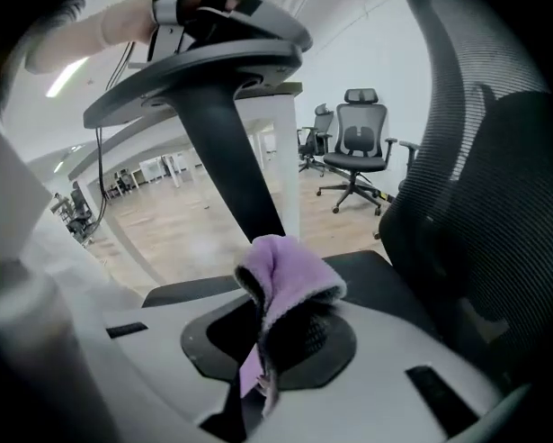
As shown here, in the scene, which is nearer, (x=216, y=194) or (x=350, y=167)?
(x=350, y=167)

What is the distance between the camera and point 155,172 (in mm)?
3656

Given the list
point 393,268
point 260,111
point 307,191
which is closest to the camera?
point 393,268

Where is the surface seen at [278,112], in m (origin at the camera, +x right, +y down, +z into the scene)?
(0.004, -0.263, 0.276)

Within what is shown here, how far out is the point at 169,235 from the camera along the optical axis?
1.125 m

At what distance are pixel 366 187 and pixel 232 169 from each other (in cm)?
153.2

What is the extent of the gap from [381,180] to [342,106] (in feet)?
2.996

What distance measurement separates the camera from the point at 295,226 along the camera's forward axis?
0.495 meters

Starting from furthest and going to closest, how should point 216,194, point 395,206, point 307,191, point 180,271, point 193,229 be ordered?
point 216,194 → point 307,191 → point 193,229 → point 180,271 → point 395,206

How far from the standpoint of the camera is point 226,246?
95.9 cm

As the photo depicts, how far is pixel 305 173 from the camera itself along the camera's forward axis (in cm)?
213.6

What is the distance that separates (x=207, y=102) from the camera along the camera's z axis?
0.092 m

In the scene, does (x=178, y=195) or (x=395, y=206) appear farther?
(x=178, y=195)

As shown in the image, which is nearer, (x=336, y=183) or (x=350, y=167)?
(x=350, y=167)

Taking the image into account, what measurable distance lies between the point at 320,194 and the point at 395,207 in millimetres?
1360

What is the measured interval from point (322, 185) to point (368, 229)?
890 millimetres

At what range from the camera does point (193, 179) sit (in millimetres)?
1318

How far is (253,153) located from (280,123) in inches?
9.34

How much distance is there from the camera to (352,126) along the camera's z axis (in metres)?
1.135

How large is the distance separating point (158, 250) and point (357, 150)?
2.131m

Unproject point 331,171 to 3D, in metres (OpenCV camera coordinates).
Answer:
(0.926, -0.843, 2.137)

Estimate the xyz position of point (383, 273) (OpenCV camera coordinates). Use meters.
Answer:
(0.169, 0.082, 0.175)

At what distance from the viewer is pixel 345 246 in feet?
2.734
